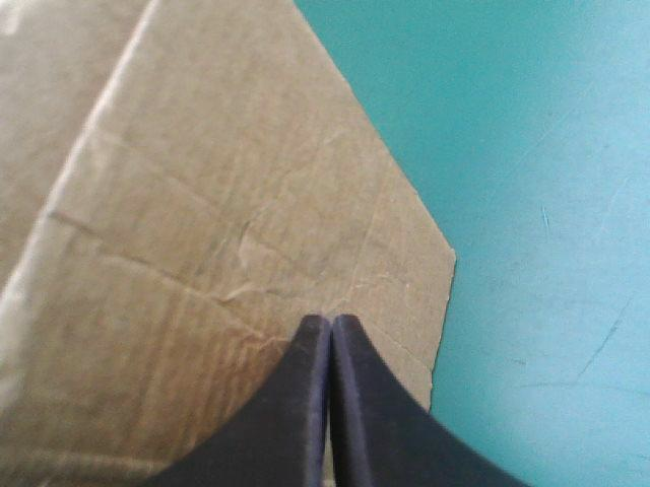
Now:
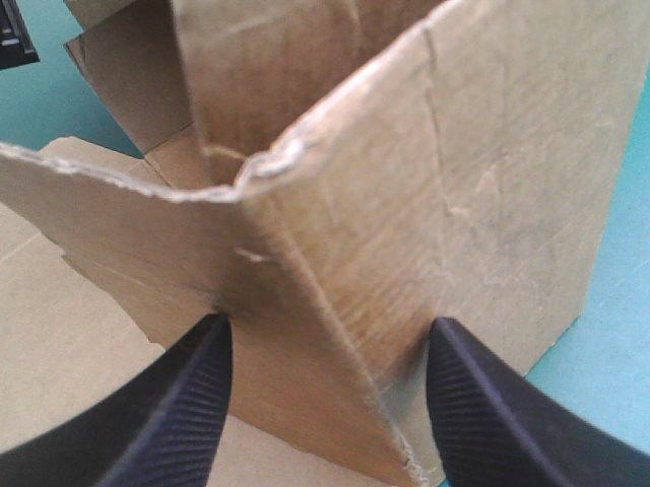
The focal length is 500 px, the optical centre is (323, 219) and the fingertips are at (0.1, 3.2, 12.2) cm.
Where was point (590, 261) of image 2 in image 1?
[426, 221]
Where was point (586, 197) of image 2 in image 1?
[372, 188]
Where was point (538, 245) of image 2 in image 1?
[357, 248]
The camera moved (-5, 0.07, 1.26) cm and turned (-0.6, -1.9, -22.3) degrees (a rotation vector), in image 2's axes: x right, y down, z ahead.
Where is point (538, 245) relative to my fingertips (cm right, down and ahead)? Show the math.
Same point in image 1: (357, 248)
Lens distortion: small
With the camera's turn undone = (357, 248) rotated by (0.6, 1.9, 22.3) degrees = (361, 257)
Shift in x = 361 − 538 = -177 px
Pixels from centre = 361 − 323 = 38 px
Depth = (focal length × move right − pixels from centre × move ahead) / shift = (500 × (-5) − 38 × 1.26) / (-177) = (-2500 − 47.88) / (-177) = -2547.88 / (-177) = 14.4 cm
Right of the camera = (x − centre x) × depth / focal length = (538 − 323) × 14.4 / 500 = 6.2 cm
Down from the camera = (y − centre y) × depth / focal length = (245 − 219) × 14.4 / 500 = 0.7 cm
From the fingertips = (right, down, depth) − fingertips = (6.2, 0.7, 14.4) − (0.1, 3.2, 12.2) = (6.1, -2.5, 2.2) cm
Would the fingertips close on that exact spot? no
